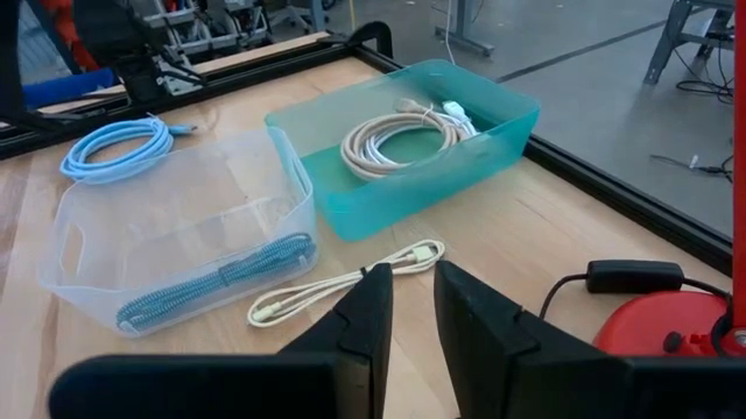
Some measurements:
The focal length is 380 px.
The image puts the teal bin at column 361, row 205 at a depth of 33.3cm.
The left/right gap between the gripper fingers and the teal bin at column 361, row 205 measures 2.2cm left.
